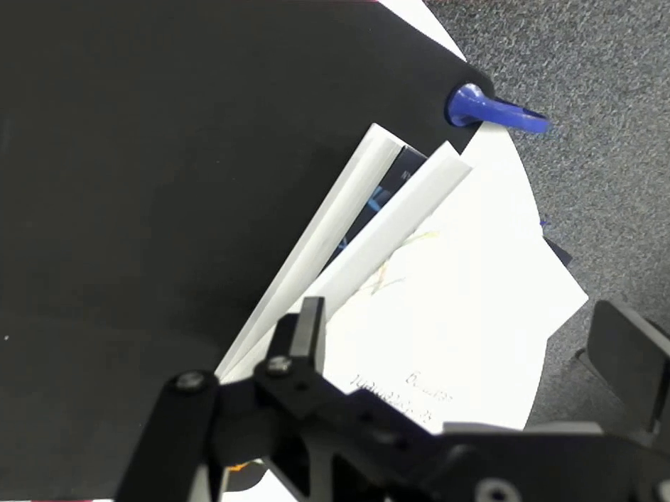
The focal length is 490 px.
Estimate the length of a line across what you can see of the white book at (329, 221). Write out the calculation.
Actual size ~ 20.7 cm
Opposite edges: (235, 364), (389, 132)
Size in the image = sqrt((389 - 235)**2 + (364 - 132)**2) = 278 px
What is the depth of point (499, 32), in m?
1.147
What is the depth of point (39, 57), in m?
0.238
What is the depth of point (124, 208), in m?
0.291
